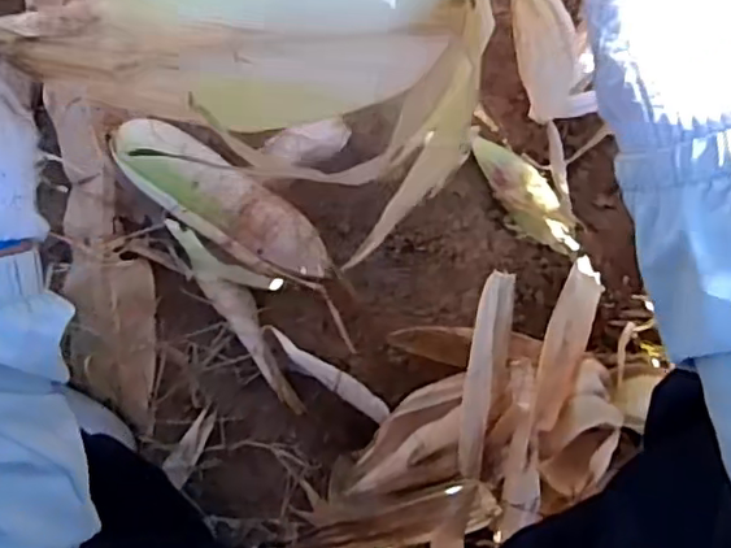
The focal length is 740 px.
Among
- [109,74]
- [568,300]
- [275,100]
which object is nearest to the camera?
[109,74]

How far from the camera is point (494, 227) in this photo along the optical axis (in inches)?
30.28

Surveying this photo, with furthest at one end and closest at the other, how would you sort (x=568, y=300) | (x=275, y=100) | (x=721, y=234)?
(x=568, y=300) → (x=275, y=100) → (x=721, y=234)

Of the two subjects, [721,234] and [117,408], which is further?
[117,408]

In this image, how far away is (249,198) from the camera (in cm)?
71.3

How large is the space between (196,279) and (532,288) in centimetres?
34.4

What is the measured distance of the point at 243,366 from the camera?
74.9 centimetres

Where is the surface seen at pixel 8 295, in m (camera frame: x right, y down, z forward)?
(-0.124, 0.007, 0.261)

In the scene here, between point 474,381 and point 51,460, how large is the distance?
0.457m

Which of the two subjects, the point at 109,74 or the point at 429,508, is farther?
the point at 429,508

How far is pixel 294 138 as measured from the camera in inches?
28.27

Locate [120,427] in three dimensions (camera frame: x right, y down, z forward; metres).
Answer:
(-0.250, 0.157, 0.762)

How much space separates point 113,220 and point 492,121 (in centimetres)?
39.4

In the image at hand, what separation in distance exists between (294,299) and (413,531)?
255 millimetres

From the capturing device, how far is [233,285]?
0.750m

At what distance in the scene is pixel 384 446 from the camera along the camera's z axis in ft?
2.412

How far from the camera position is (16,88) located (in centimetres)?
32.9

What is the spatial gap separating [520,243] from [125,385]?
42.5 cm

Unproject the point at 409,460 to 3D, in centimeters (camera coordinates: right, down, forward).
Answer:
(4.2, 17.7, 70.3)

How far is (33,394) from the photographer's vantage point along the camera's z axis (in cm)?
26.5

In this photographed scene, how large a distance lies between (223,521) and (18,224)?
58.9 cm

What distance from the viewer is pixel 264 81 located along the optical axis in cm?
39.3
